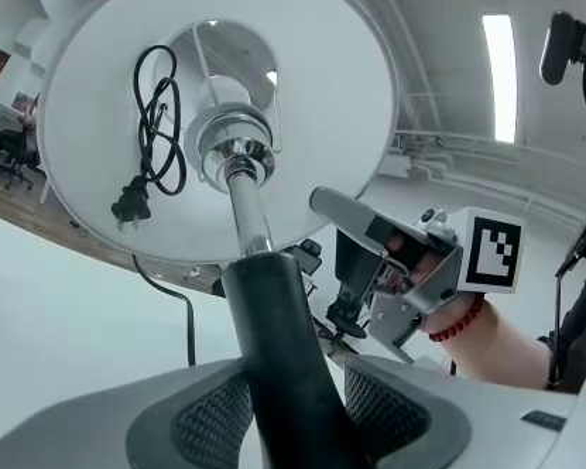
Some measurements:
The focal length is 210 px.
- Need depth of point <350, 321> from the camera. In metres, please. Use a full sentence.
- Point <350, 321> lies at roughly 2.780 m from the camera.
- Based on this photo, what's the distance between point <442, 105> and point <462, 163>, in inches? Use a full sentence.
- From point <442, 105> to point <462, 163> it is 33.4 in.
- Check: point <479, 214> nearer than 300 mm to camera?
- Yes.
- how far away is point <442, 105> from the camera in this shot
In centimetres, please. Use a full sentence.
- Looking through the camera, point <442, 105> is about 220.4 cm away.
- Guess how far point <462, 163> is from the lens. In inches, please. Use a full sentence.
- The range from the camera to point <462, 163> is 97.3 in.
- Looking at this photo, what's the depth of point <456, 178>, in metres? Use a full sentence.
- From the viewpoint of this photo, point <456, 178> is 2.305 m away.
